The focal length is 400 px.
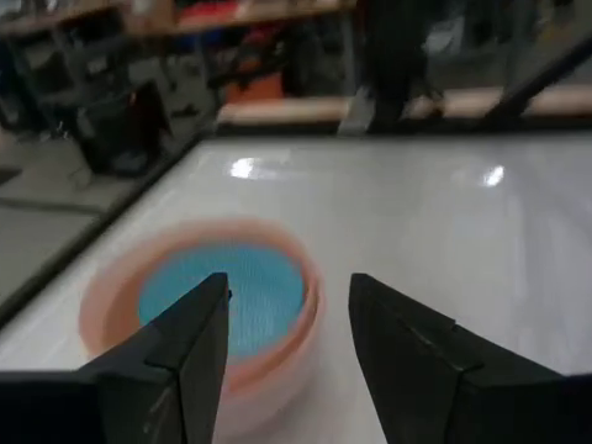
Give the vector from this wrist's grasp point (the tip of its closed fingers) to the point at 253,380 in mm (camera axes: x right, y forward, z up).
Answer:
(-26, 127, -75)

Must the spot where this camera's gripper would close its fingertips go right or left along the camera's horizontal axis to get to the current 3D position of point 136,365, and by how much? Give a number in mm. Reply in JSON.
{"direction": "left", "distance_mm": 24}

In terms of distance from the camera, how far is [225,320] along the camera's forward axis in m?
0.091

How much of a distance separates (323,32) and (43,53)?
2.359 meters

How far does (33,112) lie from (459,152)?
12.816ft

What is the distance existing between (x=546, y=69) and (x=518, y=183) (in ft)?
0.546

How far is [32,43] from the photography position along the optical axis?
3126mm

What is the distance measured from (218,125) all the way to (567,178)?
0.589 metres

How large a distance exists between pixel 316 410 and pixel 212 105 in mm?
3231

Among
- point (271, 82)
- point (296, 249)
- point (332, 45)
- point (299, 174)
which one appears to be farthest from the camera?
point (332, 45)

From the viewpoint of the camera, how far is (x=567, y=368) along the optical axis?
12.63 inches

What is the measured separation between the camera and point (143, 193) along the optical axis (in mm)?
651

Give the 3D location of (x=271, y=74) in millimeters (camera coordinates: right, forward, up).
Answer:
(-165, 2644, 975)

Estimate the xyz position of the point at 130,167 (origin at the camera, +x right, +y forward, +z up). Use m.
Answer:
(-1.142, 2.654, 0.378)

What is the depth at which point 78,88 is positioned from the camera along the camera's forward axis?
3.096 metres

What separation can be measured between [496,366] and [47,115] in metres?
4.117

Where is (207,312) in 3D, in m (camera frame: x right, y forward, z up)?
(-0.018, 0.078, -0.018)

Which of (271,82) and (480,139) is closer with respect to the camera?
(480,139)

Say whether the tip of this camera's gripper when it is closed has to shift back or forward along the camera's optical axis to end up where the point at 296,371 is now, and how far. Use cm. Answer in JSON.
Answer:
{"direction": "forward", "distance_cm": 15.6}

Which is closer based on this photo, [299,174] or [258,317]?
[258,317]

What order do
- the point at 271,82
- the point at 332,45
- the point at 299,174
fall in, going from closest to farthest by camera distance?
the point at 299,174, the point at 271,82, the point at 332,45

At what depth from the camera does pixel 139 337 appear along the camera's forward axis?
0.067 meters

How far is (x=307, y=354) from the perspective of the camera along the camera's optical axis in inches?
10.49

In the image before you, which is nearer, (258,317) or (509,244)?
(258,317)

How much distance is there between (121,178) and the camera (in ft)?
8.893

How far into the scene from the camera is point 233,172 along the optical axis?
26.24 inches

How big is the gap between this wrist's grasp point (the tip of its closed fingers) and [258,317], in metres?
0.170
